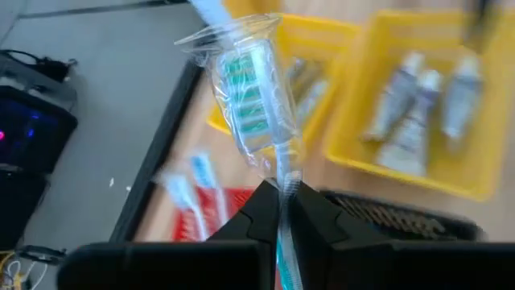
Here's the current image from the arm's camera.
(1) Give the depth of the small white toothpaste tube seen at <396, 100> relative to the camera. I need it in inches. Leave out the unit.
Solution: 9.6
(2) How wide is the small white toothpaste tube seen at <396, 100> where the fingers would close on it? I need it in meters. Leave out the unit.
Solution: 0.027
